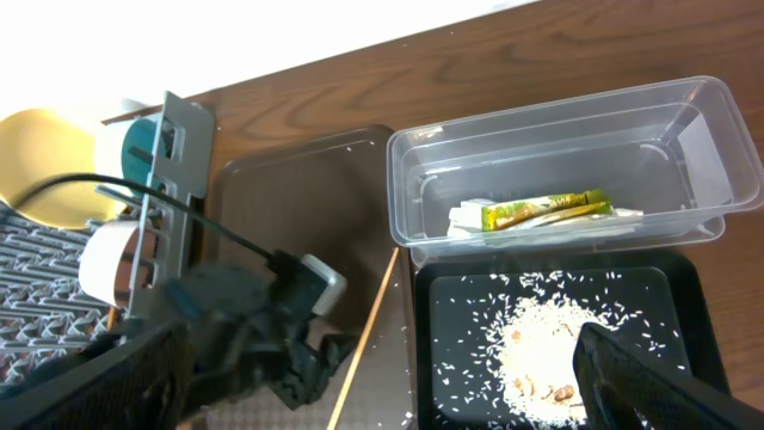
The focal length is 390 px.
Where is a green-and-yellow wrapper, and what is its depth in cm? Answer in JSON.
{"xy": [507, 214], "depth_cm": 42.6}
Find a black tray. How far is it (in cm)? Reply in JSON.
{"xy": [657, 269], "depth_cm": 39.5}
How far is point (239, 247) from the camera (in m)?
0.561
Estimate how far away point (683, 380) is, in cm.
6.6
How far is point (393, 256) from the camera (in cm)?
48.9
